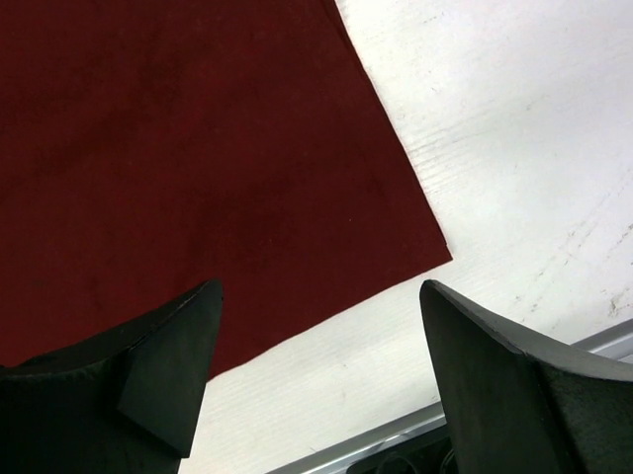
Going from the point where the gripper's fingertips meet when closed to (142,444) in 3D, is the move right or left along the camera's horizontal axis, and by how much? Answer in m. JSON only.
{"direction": "left", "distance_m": 0.039}

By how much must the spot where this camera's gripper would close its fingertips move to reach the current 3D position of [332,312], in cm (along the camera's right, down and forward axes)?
(0.7, 2.8, 10.7)

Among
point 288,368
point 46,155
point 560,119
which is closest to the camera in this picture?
point 46,155

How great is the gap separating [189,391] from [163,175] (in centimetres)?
14.2

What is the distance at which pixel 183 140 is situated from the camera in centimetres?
21.3

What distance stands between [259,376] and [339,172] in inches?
5.89

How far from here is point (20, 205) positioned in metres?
0.213

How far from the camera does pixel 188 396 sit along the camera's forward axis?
113mm

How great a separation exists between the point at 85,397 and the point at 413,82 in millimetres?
210

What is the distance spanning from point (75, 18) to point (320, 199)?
15.5cm

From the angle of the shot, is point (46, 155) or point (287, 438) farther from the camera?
point (287, 438)

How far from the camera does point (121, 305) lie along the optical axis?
9.36 inches

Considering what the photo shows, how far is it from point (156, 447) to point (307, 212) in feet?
0.520

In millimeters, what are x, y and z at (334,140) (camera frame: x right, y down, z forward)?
(6, -58, 220)

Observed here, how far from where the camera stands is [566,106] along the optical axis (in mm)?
226

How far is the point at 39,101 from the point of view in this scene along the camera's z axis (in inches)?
7.85

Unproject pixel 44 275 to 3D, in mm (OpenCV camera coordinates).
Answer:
(-166, 19, 227)

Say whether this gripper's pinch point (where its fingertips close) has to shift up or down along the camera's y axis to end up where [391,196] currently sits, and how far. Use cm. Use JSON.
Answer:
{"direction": "up", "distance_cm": 4.6}

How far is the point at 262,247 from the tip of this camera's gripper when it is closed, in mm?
96

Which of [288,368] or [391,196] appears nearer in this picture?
[391,196]

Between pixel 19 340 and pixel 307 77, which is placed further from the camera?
pixel 19 340

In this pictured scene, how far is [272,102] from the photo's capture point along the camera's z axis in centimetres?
21.1

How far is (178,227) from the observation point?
8.94 inches

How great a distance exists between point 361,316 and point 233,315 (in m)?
0.083

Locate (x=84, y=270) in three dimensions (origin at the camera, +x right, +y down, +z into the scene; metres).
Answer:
(-0.143, 0.016, 0.229)

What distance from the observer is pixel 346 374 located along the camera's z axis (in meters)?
0.274

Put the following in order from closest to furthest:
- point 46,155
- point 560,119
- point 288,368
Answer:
1. point 46,155
2. point 560,119
3. point 288,368
